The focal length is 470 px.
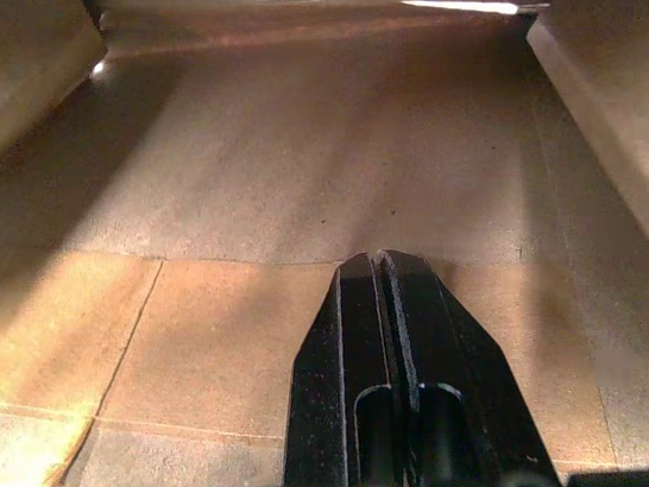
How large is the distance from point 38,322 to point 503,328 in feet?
0.34

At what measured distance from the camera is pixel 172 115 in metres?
0.15

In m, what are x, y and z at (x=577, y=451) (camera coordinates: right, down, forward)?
(0.043, 0.036, 0.080)

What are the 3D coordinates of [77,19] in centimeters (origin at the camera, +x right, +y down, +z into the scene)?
(-8.1, -7.3, 15.0)

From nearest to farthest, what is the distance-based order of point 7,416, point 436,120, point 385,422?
point 385,422 → point 7,416 → point 436,120

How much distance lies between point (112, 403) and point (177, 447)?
1.7 cm

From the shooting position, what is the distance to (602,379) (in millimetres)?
86

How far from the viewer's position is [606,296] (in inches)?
3.72

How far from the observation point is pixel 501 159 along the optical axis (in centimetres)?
11.9

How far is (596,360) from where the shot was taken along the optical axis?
0.289 feet

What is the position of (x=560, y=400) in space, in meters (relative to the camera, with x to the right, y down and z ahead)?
(0.043, 0.029, 0.086)

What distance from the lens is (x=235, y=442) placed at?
0.09 meters

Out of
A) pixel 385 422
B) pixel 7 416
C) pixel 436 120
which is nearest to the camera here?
pixel 385 422

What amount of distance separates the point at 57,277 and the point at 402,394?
9.4 cm

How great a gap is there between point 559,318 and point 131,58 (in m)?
0.16

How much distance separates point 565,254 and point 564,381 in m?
0.03

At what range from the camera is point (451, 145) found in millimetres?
125

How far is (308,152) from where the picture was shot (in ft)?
0.43

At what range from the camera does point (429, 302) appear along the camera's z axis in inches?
2.94

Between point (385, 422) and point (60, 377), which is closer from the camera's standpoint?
point (385, 422)

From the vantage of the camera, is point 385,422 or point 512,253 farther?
point 512,253

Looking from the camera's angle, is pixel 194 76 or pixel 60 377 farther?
pixel 194 76

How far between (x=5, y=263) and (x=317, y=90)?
0.324 feet
